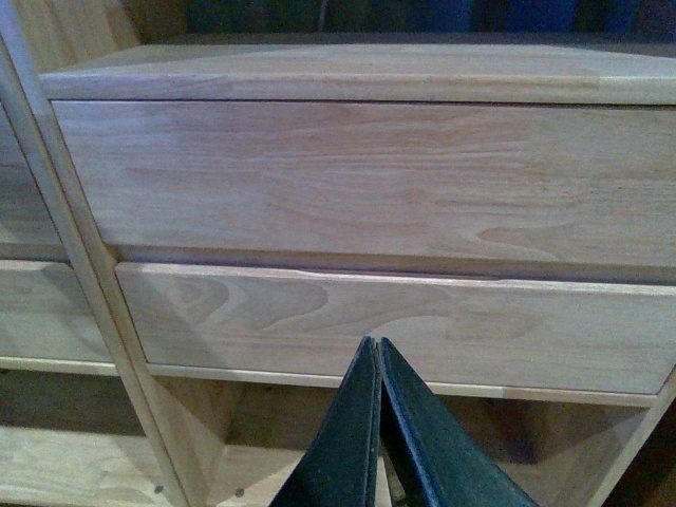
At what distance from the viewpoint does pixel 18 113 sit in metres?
0.334

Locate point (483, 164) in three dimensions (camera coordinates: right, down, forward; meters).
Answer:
(0.113, -0.073, 0.326)

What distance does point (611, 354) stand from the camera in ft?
1.410

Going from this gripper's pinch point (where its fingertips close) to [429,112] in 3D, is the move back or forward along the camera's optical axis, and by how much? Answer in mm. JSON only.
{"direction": "forward", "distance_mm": 207}

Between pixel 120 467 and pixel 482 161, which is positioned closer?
pixel 482 161

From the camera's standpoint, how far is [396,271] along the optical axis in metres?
0.408

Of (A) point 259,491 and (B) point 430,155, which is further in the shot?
(A) point 259,491

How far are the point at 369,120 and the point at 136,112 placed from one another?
18.2cm

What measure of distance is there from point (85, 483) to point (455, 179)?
864 mm

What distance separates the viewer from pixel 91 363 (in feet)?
1.668

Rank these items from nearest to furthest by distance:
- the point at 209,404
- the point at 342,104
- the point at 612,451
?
the point at 342,104, the point at 612,451, the point at 209,404

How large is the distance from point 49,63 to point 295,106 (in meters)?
0.200

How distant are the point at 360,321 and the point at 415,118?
210 mm

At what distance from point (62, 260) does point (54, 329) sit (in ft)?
0.332

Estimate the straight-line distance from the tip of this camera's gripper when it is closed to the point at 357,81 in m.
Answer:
0.250

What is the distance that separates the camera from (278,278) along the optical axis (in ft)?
1.346

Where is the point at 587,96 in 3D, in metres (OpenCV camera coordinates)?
(0.175, -0.114, 0.293)

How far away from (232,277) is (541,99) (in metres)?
0.304

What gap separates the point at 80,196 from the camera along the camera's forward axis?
37.6cm

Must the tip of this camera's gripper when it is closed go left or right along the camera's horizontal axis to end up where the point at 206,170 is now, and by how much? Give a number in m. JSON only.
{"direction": "left", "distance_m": 0.118}

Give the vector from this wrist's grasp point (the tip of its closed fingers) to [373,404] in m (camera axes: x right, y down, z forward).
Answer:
(-0.002, 0.004, -0.025)

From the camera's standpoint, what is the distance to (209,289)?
0.426 metres

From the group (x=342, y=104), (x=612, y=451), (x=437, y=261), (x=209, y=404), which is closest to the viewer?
(x=342, y=104)

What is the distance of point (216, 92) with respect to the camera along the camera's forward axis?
315mm

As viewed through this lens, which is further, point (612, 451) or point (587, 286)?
point (612, 451)

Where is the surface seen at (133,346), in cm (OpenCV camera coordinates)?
(-23.8, 10.3, 48.6)

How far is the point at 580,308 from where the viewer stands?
1.312 feet
